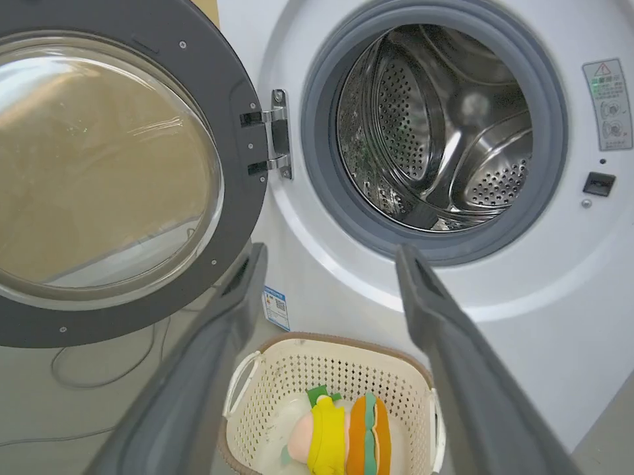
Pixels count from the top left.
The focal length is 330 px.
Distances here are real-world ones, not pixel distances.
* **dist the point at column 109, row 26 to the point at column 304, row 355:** 553 mm
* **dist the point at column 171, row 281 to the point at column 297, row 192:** 245 mm
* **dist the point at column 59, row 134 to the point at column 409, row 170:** 709 mm
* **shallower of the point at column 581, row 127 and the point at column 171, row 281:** The point at column 581, row 127
